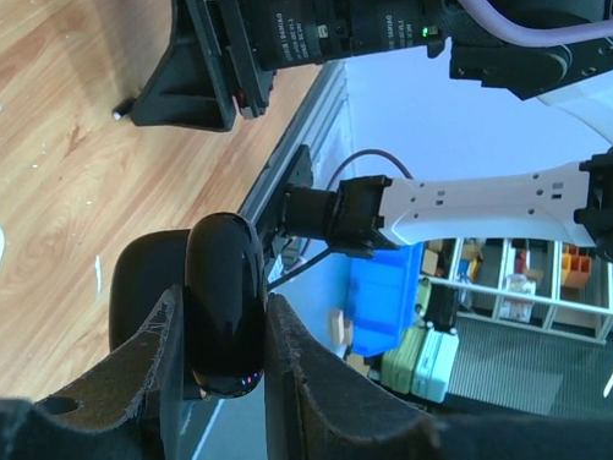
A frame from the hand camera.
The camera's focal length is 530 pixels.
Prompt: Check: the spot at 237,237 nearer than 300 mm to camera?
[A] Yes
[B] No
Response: A

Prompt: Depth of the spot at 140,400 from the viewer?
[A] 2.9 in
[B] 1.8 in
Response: A

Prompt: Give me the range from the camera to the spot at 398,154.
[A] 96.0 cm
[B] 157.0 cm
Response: A

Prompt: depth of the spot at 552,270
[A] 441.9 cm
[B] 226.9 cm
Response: A

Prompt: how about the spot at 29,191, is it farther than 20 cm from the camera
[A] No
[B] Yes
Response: B

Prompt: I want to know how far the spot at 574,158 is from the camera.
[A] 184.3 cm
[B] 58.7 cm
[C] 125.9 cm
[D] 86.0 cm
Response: D

